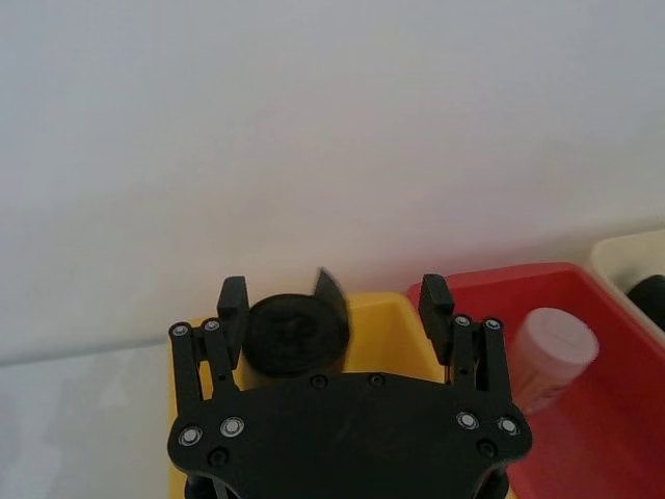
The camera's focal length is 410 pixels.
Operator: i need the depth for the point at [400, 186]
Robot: Roughly 31.4 cm
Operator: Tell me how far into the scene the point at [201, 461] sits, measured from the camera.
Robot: Roughly 9.7 cm
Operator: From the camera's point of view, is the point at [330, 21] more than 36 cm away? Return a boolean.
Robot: False
